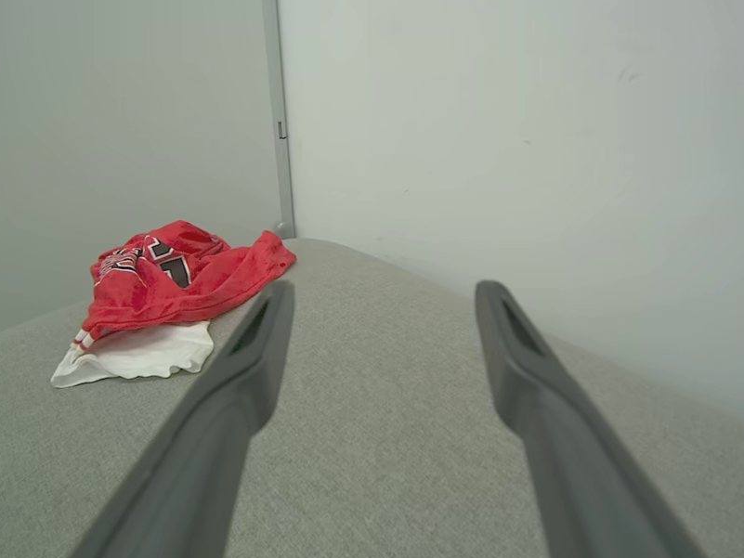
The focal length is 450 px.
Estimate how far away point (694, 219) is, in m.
0.494
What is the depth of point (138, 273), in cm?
47.3
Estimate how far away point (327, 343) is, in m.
0.433
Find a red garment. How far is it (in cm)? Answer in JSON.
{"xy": [176, 279], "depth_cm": 49.4}
